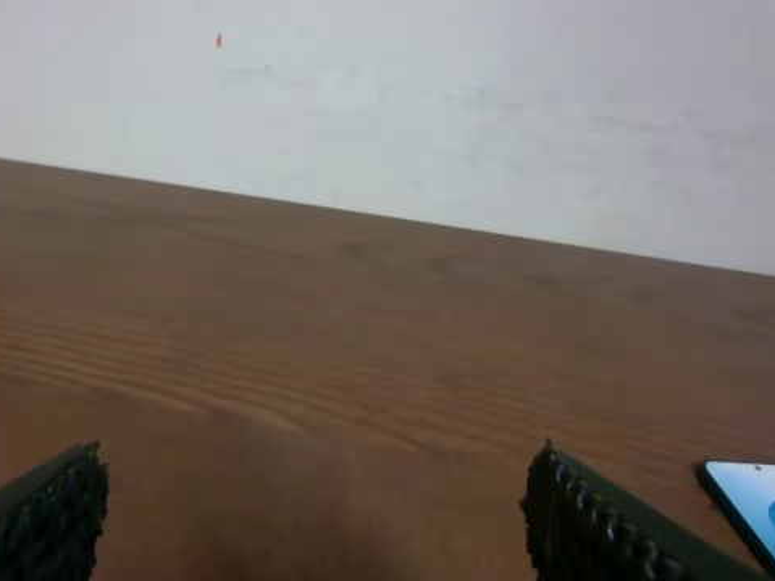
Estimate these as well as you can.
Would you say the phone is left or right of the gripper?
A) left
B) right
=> B
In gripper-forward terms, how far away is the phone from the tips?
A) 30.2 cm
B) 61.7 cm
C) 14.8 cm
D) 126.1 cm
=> C
